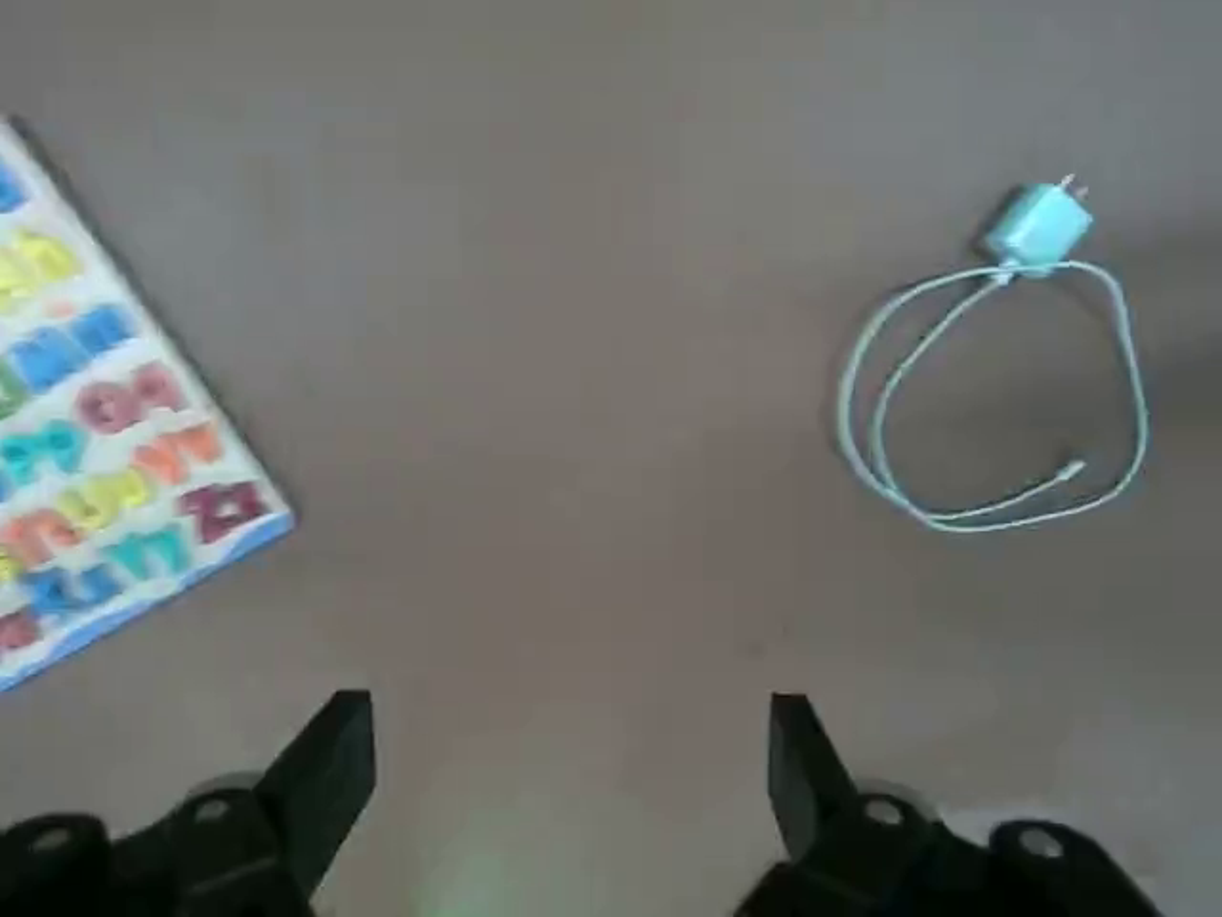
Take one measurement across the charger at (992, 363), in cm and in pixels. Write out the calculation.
Actual span ≈ 20.2 cm
Opposite edges: (837, 401), (1130, 331)
Span in the image = √((1130 − 837)² + (401 − 331)²) = 301 px
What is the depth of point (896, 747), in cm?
58.2
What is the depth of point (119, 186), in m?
0.447
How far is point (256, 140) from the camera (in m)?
0.443
